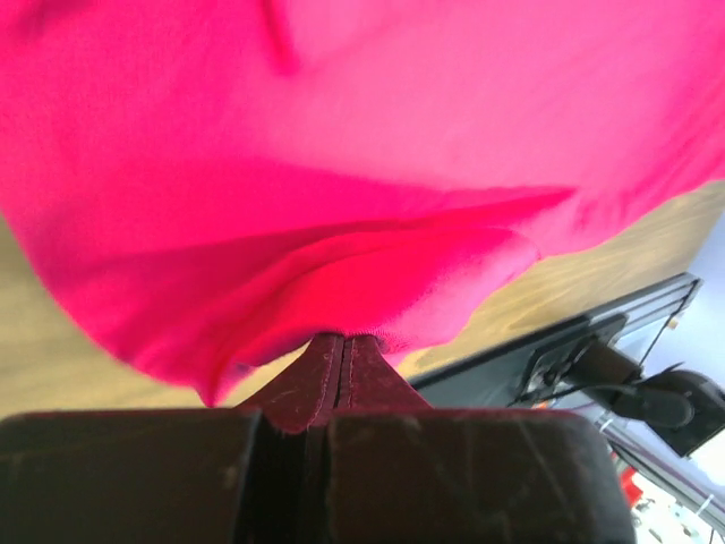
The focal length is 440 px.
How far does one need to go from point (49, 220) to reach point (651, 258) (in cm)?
58.5

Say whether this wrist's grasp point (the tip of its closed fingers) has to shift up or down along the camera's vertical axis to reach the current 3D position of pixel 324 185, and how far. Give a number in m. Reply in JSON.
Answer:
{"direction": "up", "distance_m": 0.056}

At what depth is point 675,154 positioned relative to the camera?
1.259 feet

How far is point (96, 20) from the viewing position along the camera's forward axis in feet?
0.384

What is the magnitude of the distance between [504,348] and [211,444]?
39.5 cm

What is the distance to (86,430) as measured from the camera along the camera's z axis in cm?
3.3

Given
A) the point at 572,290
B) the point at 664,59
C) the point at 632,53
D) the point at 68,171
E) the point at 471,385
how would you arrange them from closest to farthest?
the point at 68,171 → the point at 632,53 → the point at 664,59 → the point at 471,385 → the point at 572,290

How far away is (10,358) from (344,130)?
0.148 m

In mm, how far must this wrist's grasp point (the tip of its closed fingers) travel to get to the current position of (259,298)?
65

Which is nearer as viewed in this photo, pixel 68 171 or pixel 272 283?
pixel 68 171

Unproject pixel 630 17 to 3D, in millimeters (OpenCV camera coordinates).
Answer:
(154, -152, 255)

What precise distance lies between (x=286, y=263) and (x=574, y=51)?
0.643 ft

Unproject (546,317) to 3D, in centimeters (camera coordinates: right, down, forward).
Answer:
(17.2, 3.7, 41.9)

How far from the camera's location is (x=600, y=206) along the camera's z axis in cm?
35.0

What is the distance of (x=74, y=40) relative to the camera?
117mm

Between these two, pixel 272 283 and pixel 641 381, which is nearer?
pixel 272 283

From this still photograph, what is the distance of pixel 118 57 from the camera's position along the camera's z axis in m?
0.124

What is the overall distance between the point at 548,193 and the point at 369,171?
0.506ft

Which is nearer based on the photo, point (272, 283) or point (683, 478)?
point (272, 283)

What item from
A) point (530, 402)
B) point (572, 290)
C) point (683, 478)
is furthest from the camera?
point (683, 478)

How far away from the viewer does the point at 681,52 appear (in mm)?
306

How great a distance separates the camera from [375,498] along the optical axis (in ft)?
0.099

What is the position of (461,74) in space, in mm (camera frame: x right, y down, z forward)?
(45, -95, 204)

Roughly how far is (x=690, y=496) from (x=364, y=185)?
738 mm

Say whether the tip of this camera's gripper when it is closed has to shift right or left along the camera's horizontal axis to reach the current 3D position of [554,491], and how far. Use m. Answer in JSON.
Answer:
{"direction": "right", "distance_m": 0.019}

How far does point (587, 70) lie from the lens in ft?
0.840

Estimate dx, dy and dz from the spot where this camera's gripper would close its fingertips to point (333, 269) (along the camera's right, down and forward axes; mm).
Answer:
(-8, -20, 44)
